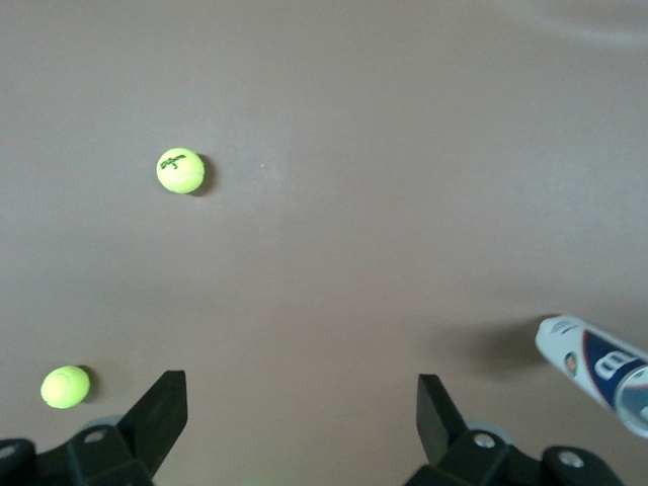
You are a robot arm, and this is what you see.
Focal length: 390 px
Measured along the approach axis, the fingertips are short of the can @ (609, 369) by 9.7 in.
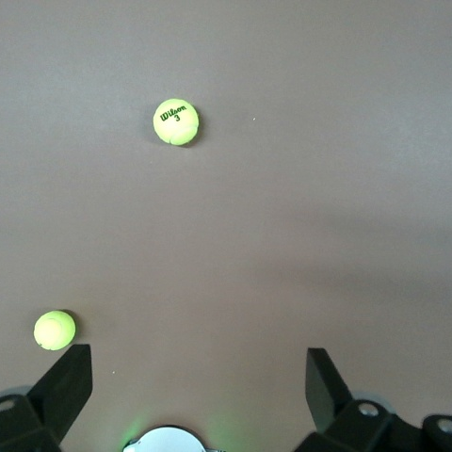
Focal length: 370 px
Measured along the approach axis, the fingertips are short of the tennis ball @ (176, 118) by 15.5 in.
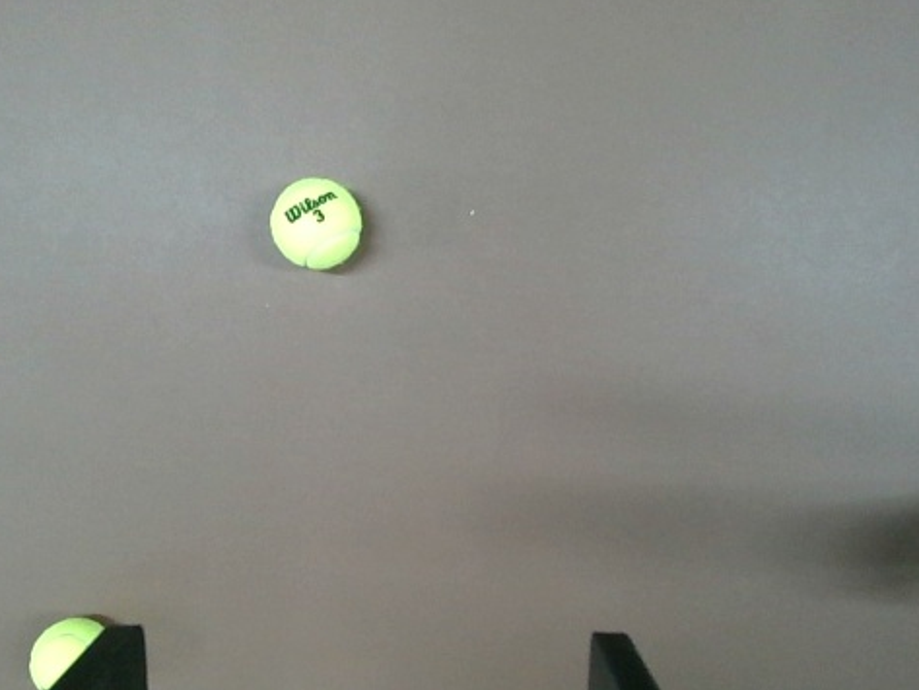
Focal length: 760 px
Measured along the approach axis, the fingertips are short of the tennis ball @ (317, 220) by 16.0 in.
